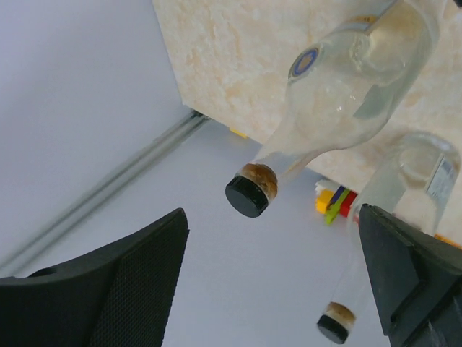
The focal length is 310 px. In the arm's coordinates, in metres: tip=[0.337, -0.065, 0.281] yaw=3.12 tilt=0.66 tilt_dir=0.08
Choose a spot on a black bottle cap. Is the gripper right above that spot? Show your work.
Black bottle cap: pixel (245, 195)
Spot straight below the gripper: (460, 5)
Offset right in the image ≈ -0.032 m
Offset up in the image ≈ -0.028 m
Image right, in the arm's axes = (cos(yaw), sin(yaw)) = (cos(3.12), sin(3.12)) = (-1.000, 0.022)
Image up, in the arm's axes = (-sin(yaw), cos(yaw)) = (-0.022, -1.000)
Move = offset right * image right + offset up * image up = -0.032 * (-1.000, 0.022) + (-0.028) * (-0.022, -1.000) = (0.033, 0.027) m
New position = tip + move = (0.337, -0.065) + (0.033, 0.027) = (0.370, -0.038) m
Length of the move = sqrt(0.033^2 + 0.027^2) = 0.043 m
Lined up (within 0.02 m)? 0.043 >= 0.02, so no
